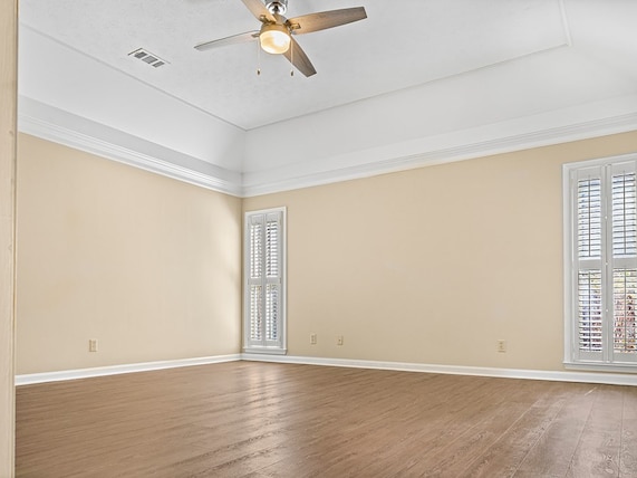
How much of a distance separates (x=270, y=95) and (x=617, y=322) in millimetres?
4920

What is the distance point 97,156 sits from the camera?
6.32 meters

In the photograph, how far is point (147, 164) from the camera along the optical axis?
6.96 meters

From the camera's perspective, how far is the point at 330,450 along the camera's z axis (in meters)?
2.88

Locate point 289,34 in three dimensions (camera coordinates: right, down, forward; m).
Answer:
(-0.25, -1.75, 4.25)

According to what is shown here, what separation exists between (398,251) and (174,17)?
4.05 m

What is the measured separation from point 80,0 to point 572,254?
18.7 ft

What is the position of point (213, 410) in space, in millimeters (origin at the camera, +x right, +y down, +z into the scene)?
(-849, 1387, 4032)

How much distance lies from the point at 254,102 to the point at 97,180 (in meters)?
2.30

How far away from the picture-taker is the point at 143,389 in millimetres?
5115

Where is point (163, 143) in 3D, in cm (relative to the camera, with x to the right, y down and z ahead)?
(-221, -136, 709)

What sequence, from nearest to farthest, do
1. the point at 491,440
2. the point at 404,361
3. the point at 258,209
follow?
1. the point at 491,440
2. the point at 404,361
3. the point at 258,209

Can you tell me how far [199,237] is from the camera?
7.74 m

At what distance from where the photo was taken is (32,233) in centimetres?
554

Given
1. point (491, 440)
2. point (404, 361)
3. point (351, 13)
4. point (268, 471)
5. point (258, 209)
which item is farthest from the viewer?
point (258, 209)

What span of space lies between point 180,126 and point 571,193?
16.9 feet

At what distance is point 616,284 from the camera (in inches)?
213

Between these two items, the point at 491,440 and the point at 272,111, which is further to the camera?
the point at 272,111

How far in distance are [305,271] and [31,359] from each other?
3.89 m

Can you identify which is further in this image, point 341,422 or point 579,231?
point 579,231

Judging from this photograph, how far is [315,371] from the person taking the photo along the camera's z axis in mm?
6691

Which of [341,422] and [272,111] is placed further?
[272,111]

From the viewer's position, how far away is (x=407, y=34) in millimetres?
5175
